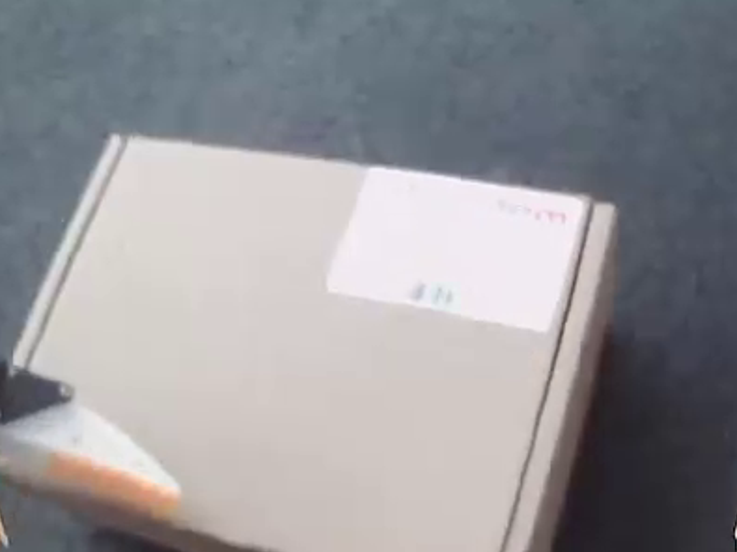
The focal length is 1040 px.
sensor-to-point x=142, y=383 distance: 31.7 cm.
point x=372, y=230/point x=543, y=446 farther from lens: Point x=372, y=230.
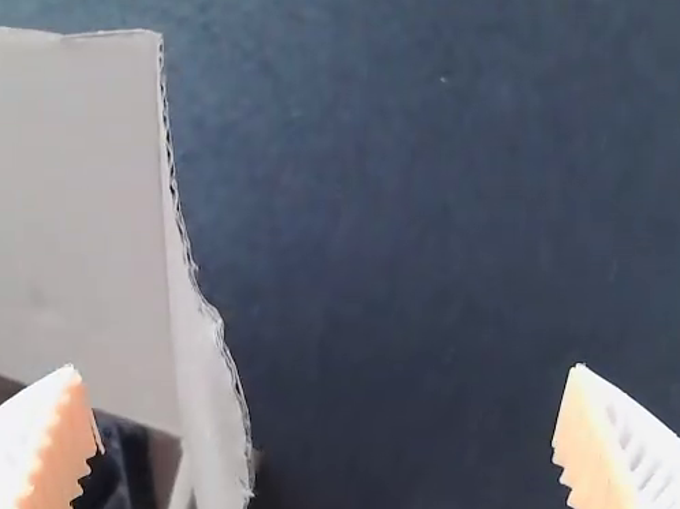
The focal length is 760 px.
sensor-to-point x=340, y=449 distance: 31.2 cm.
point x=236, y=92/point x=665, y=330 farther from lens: Point x=236, y=92.
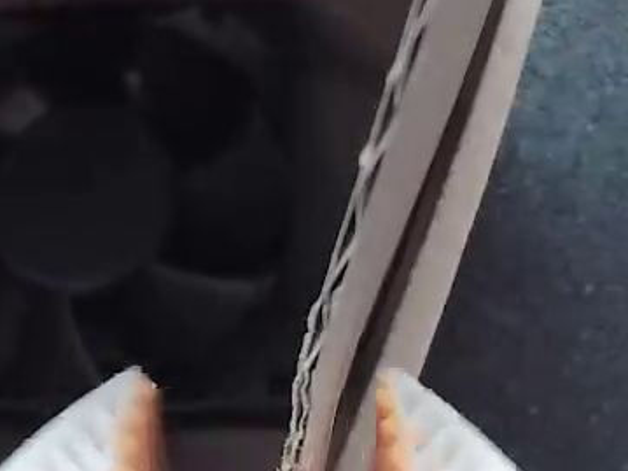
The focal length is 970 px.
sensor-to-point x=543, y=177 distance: 23.8 cm.
